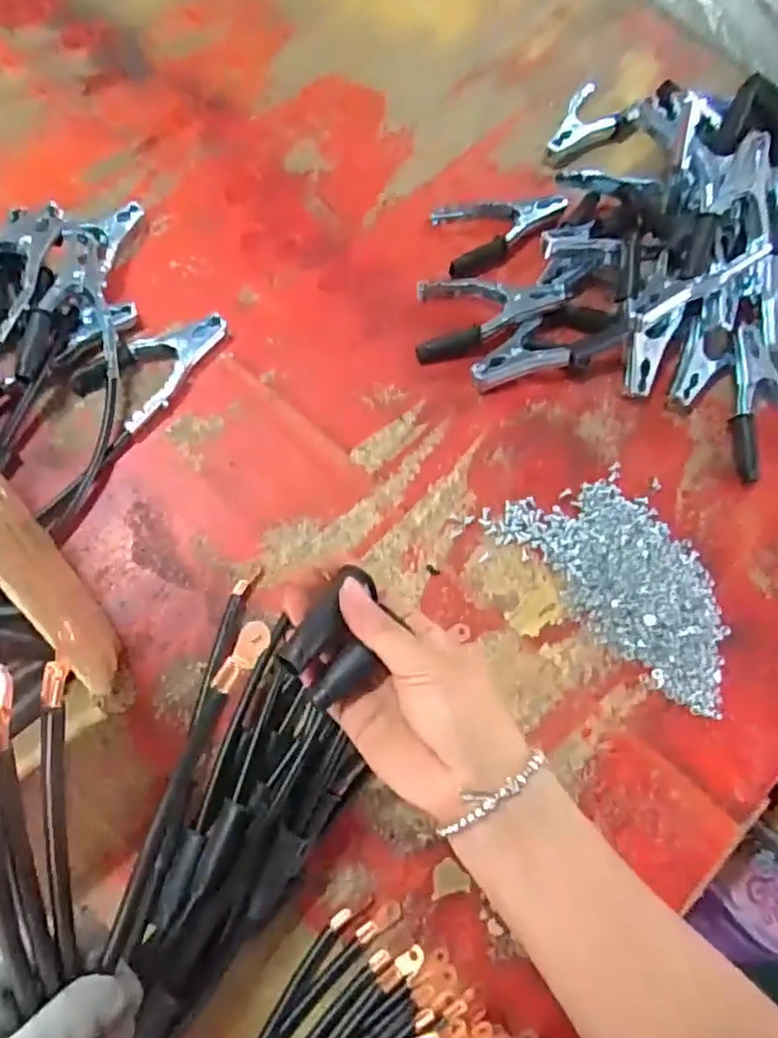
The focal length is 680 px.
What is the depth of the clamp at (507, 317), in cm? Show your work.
Edge pixels: (423, 300), (560, 284)
True span ≈ 13.3 cm
Span in the image = sqrt((560 - 423)^2 + (300 - 284)^2) = 138 px
Distance from the camera = focal length * true span / span in the image = 680 * 13.3 / 138 = 65.5 cm
